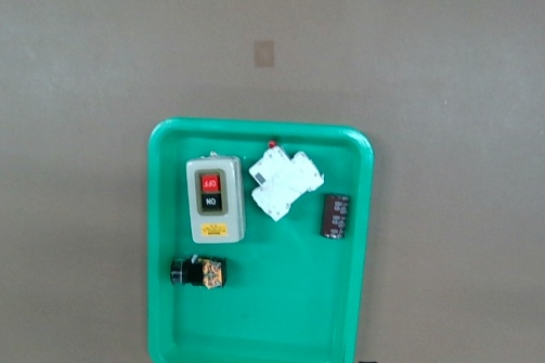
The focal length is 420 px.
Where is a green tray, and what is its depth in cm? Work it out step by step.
Position in the image: (279, 327)
Endpoints: (148, 246), (364, 261)
Size in the image = sqrt((364 - 148)**2 + (261 - 246)**2) = 217 px
Physical size ~ 26.2 cm
Depth = focal length * physical size / size in the image = 420 * 26.2 / 217 = 50.7 cm
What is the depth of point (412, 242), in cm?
50.8
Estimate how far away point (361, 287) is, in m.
0.496
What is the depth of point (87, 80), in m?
0.520
